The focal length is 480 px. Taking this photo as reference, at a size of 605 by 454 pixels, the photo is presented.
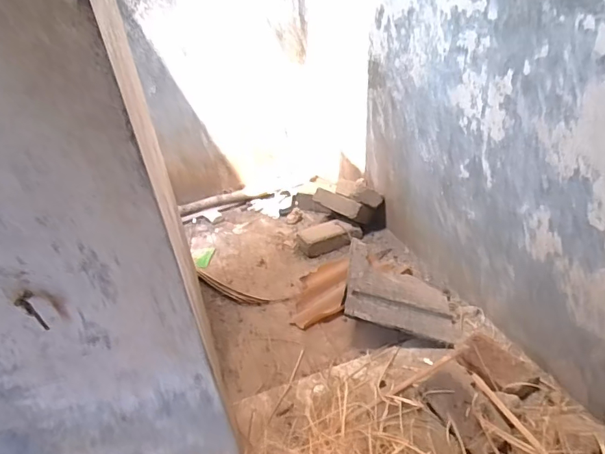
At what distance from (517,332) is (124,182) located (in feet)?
3.160

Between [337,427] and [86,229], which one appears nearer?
[86,229]

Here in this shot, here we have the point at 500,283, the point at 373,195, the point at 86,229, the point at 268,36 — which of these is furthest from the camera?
the point at 268,36

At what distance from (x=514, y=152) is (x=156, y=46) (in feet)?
4.449

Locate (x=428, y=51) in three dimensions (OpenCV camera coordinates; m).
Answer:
(0.312, -0.435, 1.191)

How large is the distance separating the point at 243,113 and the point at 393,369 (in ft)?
4.142

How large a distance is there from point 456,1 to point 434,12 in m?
0.085

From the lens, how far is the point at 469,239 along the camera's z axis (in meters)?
1.219

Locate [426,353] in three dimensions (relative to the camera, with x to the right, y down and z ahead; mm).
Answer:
(307, 310, 1164)

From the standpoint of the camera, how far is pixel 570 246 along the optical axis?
0.899 meters

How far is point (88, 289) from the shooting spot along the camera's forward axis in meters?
0.642

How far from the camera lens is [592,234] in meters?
0.842

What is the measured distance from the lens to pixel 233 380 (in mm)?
1195

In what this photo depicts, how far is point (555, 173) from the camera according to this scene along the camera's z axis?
2.932ft

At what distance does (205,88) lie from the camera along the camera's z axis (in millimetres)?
1905

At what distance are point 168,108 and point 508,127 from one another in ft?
4.354

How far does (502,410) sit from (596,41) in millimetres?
700

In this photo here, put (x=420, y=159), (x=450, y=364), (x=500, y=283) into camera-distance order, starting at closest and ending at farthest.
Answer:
1. (x=450, y=364)
2. (x=500, y=283)
3. (x=420, y=159)

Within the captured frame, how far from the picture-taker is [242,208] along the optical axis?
1.957 meters

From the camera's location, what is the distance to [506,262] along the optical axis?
109.8cm

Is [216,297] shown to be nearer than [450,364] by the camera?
No

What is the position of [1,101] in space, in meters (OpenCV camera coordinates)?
(-0.324, -0.135, 0.538)

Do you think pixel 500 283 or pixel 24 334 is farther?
pixel 500 283
